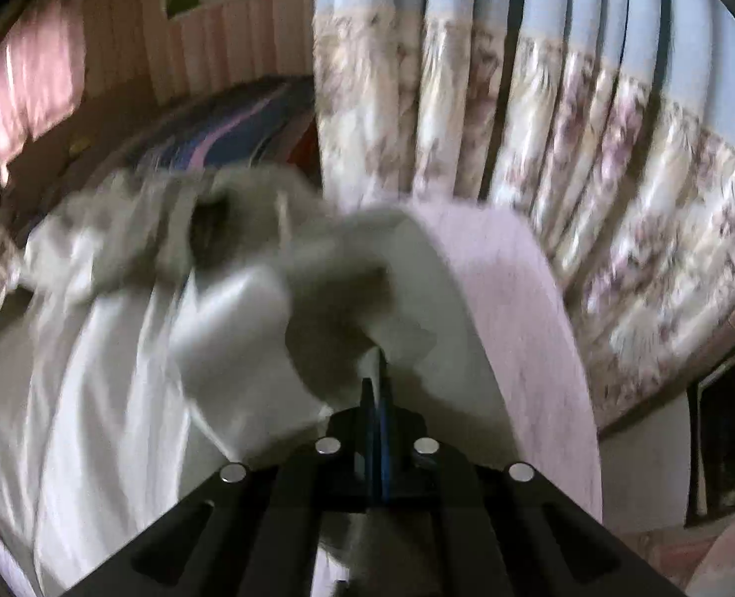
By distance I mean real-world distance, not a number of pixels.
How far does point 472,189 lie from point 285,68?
2.94 meters

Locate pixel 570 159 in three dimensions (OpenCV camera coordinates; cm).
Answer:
(25.8, -18.1, 29.9)

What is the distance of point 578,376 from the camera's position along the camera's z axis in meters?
0.21

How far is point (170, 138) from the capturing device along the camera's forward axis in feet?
4.05

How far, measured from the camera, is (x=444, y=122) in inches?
11.92

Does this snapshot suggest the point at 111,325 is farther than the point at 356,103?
No

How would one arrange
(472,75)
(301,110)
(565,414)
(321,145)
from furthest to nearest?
1. (301,110)
2. (321,145)
3. (472,75)
4. (565,414)

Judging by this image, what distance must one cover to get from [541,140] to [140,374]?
0.48 metres

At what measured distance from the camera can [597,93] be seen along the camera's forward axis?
0.731 ft

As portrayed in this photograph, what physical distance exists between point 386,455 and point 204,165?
52.90 inches

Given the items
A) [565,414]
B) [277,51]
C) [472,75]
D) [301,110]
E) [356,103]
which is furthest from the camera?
[277,51]

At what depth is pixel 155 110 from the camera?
2.09 metres

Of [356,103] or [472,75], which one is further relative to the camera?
[356,103]

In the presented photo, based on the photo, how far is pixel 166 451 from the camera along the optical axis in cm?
16.1

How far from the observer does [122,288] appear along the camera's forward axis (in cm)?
23.2

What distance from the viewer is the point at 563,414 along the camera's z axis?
189mm

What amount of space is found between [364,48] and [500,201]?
10.51 inches

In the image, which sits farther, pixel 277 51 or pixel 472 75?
pixel 277 51

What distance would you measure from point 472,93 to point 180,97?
3592mm

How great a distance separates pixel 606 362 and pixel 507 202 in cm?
43.2

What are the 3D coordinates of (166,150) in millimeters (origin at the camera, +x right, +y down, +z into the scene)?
(-974, -720, 1116)

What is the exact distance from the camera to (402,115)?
310 millimetres

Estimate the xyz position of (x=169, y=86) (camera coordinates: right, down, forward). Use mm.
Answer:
(-2207, -2358, 2233)
